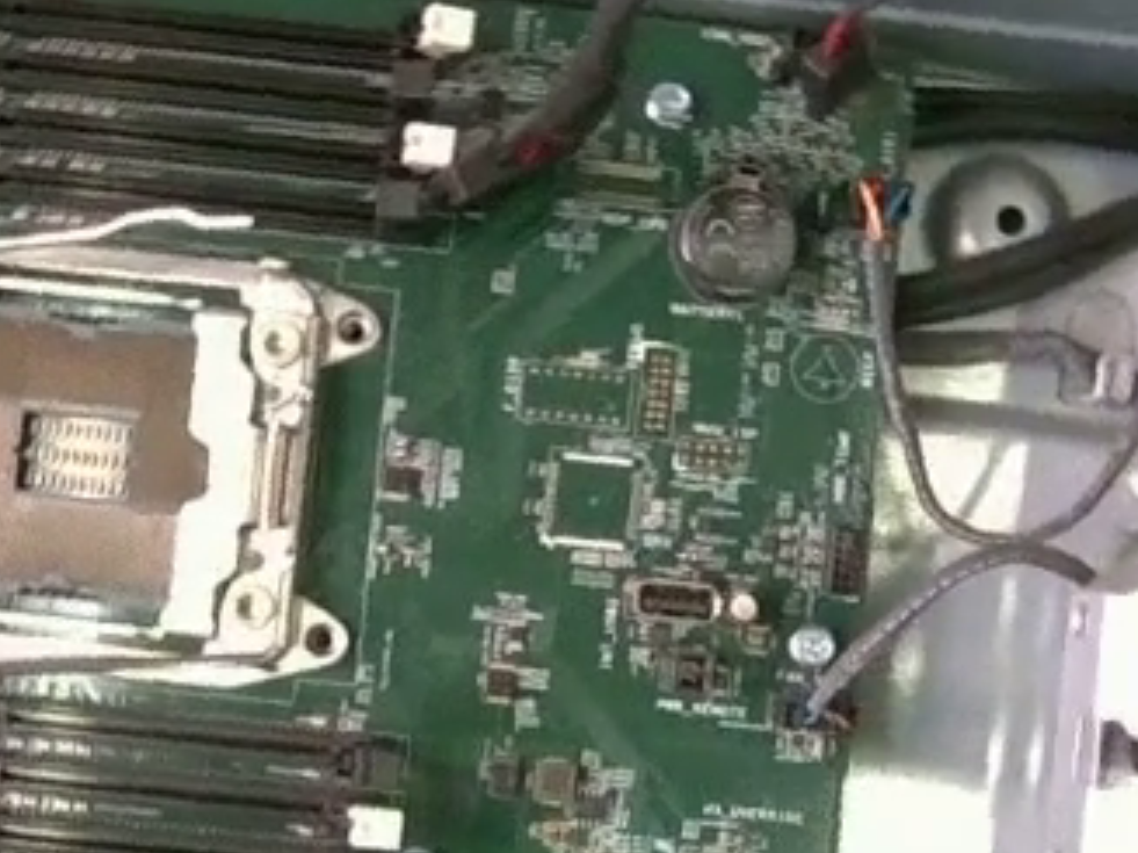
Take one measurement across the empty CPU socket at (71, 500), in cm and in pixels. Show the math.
Real size ≈ 7.4 cm
Opposite edges: (55, 660), (97, 244)
Apparent size = √((97 - 55)² + (660 - 244)²) = 418 px
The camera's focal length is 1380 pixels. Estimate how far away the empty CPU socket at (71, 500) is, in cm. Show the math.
Depth = focal length × real size / apparent size = 1380 × 7.4 / 418 = 24.4 cm
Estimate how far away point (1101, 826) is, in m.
0.17
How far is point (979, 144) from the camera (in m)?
0.27
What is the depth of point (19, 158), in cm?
24.4
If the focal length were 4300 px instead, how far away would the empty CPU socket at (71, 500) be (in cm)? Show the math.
Depth = focal length × real size / apparent size = 4300 × 7.4 / 418 = 76.1 cm
